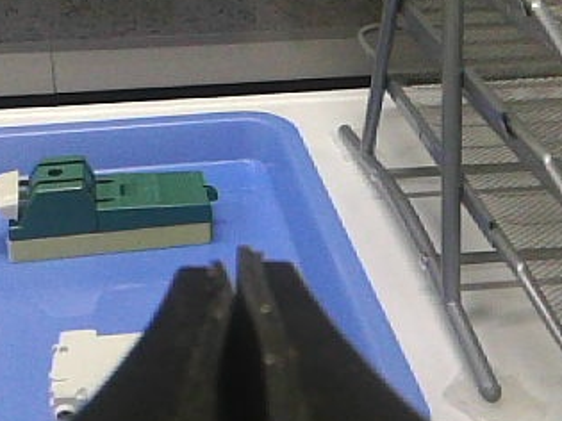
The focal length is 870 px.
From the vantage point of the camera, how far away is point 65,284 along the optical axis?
19.62 inches

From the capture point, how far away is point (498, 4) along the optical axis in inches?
15.78

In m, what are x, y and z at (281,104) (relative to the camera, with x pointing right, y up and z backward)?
(0.000, 0.087, -0.711)

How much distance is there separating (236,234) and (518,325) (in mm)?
170

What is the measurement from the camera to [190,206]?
1.704 ft

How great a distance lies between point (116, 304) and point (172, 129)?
16.5 centimetres

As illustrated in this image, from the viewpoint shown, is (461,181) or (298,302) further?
(461,181)

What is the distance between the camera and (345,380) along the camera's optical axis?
0.089m

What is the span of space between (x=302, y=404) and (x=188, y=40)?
0.634m

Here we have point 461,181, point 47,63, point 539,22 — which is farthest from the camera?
point 47,63

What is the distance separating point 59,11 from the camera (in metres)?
0.658

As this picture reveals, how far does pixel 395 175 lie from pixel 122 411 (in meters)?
0.517

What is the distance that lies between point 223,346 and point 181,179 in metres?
0.444

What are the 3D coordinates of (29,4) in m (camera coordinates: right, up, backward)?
(-0.193, 0.157, -0.650)

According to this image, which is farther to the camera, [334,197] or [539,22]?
[334,197]

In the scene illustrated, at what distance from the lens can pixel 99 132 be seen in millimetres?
598

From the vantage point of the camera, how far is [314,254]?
0.503m

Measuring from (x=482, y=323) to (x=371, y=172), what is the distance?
0.145m

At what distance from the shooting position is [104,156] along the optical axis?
1.981 feet

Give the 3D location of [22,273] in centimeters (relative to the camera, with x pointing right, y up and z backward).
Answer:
(-14.9, -3.6, -50.5)

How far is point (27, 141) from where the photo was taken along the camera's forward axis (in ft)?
1.934

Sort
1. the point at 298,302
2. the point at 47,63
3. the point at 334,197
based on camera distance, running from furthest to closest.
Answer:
the point at 47,63 > the point at 334,197 > the point at 298,302
